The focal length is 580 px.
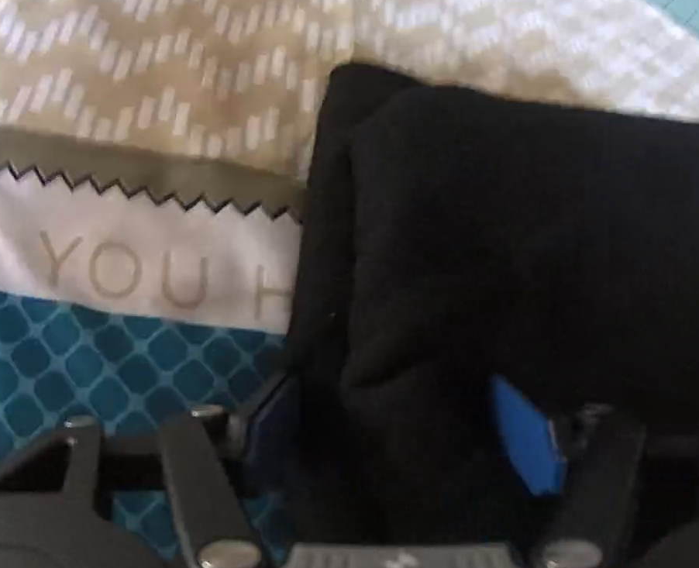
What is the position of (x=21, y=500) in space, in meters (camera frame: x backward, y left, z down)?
(-0.068, 0.047, 0.031)

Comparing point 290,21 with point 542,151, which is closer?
point 542,151

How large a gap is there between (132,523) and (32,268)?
8.0cm

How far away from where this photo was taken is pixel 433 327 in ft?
0.507

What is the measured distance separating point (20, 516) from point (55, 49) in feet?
0.612

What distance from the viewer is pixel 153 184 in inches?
7.31

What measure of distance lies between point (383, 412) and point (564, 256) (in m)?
0.076

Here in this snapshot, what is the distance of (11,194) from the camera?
16.3cm

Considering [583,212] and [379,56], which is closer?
[583,212]

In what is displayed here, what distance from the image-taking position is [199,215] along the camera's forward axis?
0.188 m

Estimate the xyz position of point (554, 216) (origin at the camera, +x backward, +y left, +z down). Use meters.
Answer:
(-0.176, -0.065, -0.021)

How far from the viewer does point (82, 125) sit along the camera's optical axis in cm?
18.3

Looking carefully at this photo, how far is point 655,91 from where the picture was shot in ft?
1.178

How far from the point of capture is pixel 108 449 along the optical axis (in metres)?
0.092

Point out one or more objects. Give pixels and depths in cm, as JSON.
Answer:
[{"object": "folded black fabric pants", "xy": [541, 245], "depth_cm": 17.2}, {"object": "patterned bedspread", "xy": [115, 26], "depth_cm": 20.4}]

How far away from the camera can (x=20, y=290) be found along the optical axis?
0.153 meters

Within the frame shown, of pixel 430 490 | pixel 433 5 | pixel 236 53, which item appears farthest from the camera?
pixel 433 5

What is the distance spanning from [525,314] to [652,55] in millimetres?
340
